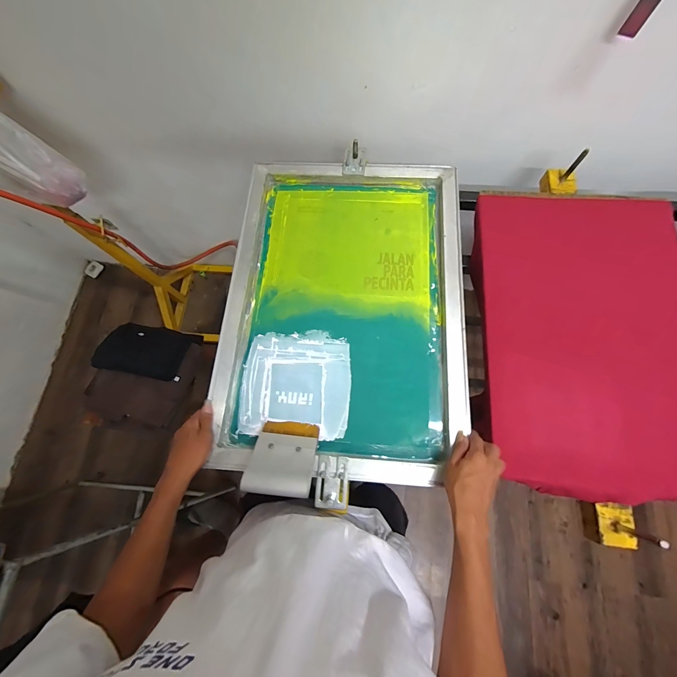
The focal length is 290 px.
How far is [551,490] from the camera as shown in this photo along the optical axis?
53.4 centimetres

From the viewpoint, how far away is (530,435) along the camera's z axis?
0.538 metres

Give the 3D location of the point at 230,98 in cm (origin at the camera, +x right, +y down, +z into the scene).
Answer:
(-49.3, -110.1, 135.1)

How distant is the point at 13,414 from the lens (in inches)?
52.00

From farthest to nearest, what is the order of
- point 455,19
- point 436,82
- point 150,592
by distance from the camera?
point 436,82, point 455,19, point 150,592

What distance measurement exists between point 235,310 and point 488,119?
27.54 inches

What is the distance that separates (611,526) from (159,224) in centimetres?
187.7

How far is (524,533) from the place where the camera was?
120.8 centimetres

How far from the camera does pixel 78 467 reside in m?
1.396

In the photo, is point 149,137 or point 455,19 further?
point 149,137

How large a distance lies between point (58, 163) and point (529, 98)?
3.605ft

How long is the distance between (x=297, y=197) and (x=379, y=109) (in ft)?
0.929

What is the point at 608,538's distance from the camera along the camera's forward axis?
19.28 inches

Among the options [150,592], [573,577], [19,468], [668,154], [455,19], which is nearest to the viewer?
[150,592]

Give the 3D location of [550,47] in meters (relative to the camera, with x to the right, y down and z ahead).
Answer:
(0.405, -0.556, 0.563)

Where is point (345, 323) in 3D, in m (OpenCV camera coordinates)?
(0.014, -0.031, 0.601)

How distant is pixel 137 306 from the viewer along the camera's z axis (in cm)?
155.7

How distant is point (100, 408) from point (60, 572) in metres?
0.900

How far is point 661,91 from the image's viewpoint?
0.725 metres

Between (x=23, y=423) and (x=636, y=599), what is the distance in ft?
8.760

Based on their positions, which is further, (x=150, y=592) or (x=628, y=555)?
(x=628, y=555)

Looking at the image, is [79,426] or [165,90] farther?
[79,426]

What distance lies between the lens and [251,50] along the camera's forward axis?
1204 mm
